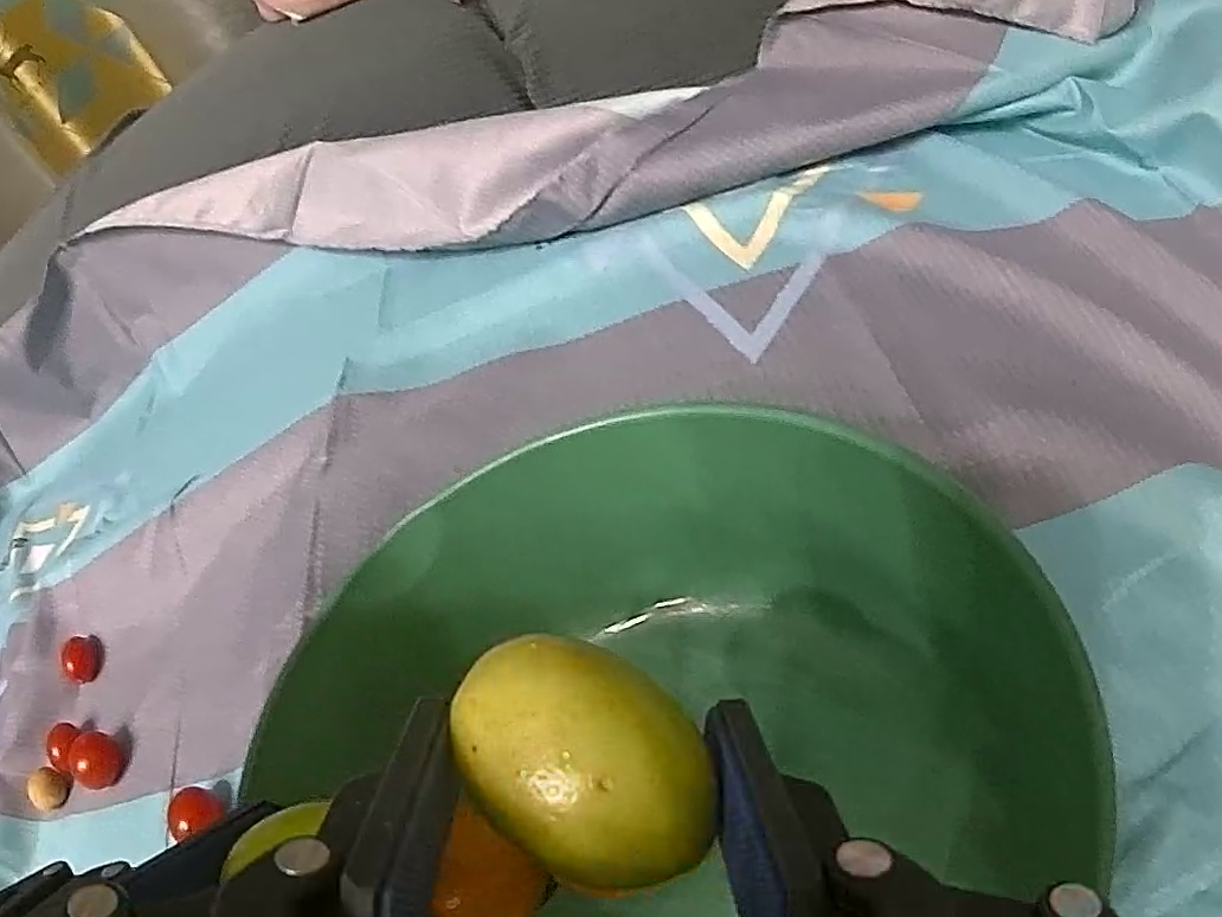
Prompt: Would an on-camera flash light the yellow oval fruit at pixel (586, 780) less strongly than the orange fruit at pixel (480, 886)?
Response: no

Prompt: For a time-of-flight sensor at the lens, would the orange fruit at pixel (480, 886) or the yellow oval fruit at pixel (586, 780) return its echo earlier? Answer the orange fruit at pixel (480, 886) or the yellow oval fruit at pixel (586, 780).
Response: the yellow oval fruit

